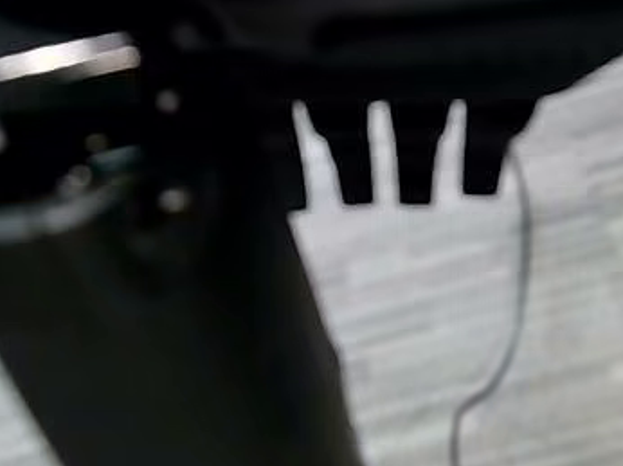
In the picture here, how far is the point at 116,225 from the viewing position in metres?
0.07

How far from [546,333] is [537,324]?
1.5cm

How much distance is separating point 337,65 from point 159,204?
1.03 inches

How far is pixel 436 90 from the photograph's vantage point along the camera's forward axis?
7.1 cm

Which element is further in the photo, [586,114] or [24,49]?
[586,114]

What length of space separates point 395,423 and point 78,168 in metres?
0.65

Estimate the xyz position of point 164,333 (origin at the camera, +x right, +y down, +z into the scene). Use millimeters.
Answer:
(-18, 12, 73)

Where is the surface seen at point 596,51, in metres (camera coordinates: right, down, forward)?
(0.035, -0.022, 0.060)

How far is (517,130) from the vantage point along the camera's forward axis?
0.365 feet

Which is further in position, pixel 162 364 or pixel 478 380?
pixel 478 380

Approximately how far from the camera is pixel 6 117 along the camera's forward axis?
0.07 metres

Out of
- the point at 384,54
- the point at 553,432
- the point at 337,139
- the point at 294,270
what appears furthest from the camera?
the point at 553,432

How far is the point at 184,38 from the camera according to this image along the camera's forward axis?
0.209 feet

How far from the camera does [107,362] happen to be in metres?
0.07

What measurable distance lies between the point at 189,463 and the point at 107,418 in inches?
0.54

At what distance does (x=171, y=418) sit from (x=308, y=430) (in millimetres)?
22

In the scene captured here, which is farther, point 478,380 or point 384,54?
point 478,380

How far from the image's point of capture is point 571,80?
6.6 centimetres

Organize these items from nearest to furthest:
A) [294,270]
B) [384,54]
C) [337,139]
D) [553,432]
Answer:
1. [384,54]
2. [294,270]
3. [337,139]
4. [553,432]

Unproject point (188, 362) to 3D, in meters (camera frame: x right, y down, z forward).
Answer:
(-0.015, 0.017, 0.076)

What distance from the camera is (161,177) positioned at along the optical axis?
6.6 cm

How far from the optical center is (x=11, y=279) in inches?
2.69
